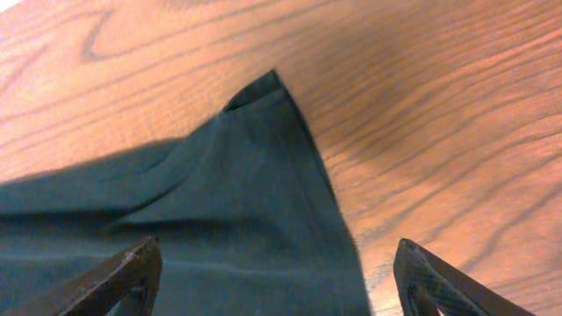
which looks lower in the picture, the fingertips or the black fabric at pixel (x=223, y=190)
the fingertips

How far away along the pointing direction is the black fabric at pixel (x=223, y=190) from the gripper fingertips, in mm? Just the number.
104

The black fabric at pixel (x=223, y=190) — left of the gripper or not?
yes

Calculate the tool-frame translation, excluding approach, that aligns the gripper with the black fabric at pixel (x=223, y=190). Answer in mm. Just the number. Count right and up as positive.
[-40, -36]

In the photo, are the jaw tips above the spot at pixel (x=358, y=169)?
no

